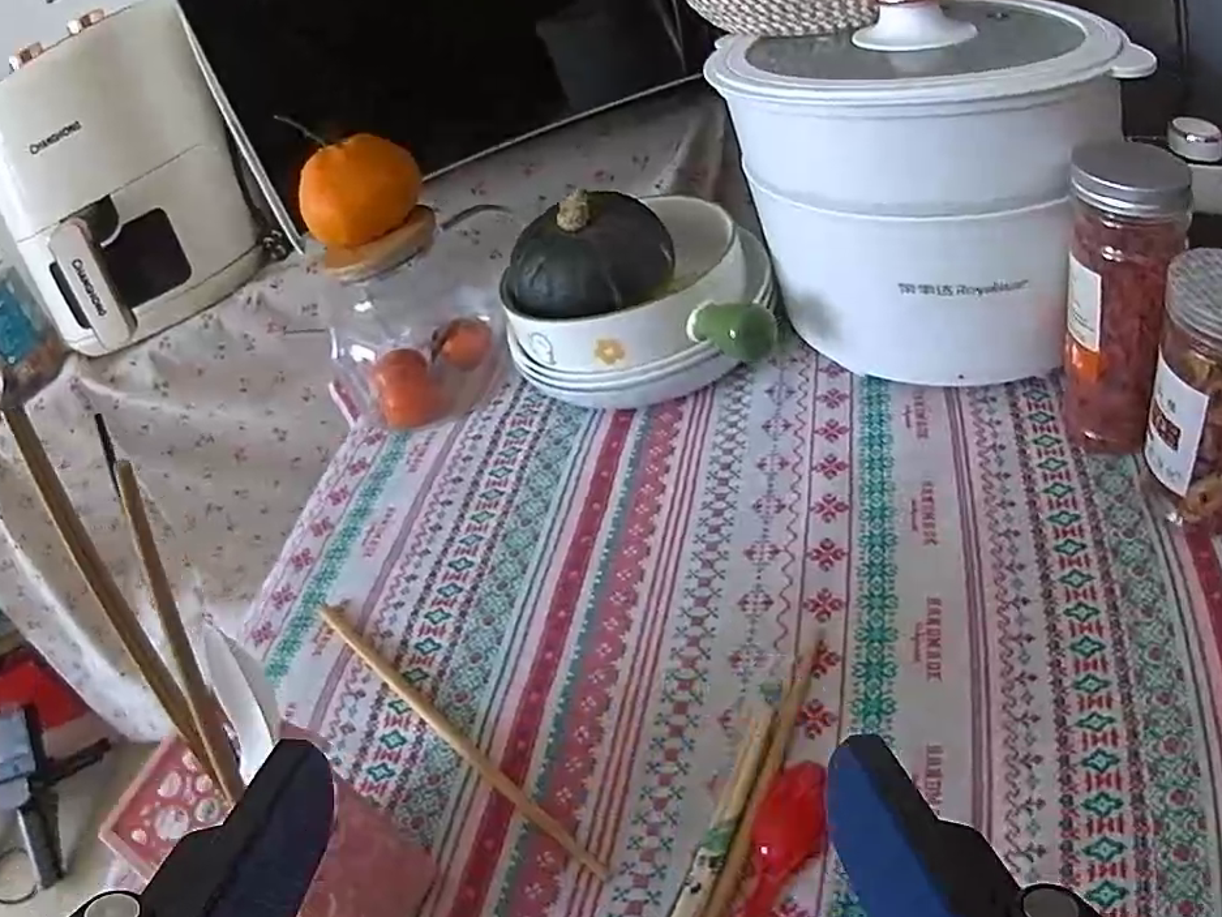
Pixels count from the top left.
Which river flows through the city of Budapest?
The Danube

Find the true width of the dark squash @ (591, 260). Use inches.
around 3.9 inches

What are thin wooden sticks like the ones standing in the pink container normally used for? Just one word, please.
Eating

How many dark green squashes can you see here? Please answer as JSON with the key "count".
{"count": 1}

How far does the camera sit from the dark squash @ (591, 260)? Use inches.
around 17.2 inches

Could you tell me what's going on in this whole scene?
A table with a colorful striped cloth holds thin wooden sticks, a red plastic utensil, a dark green squash in a white dish and a large white lidded pot. An orange fruit sits on top of a clear jar, and a cream appliance stands on a floral cloth to the left. Two dark gripper fingers reach in from the bottom of the view.

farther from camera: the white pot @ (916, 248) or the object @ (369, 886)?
the white pot

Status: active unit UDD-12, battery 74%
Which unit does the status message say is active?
Unit UDD-12

